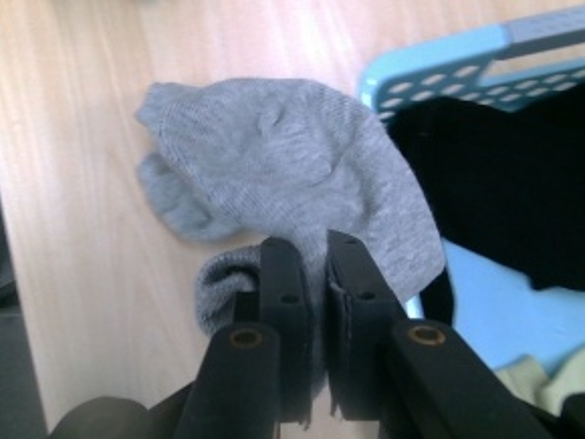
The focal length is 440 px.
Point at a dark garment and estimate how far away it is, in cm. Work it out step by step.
Location: (571, 210)
Endpoints: (523, 270), (567, 130)
Apparent size = sqrt((567 - 523)^2 + (270 - 130)^2) = 147 px
Actual size: about 8.1 cm
Distance = focal length * actual size / apparent size = 440 * 8.1 / 147 = 24.2 cm
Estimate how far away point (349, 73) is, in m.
0.26
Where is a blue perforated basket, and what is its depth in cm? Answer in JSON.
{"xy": [515, 321], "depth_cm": 25.0}
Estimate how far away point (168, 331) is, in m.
0.26
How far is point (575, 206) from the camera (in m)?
0.24
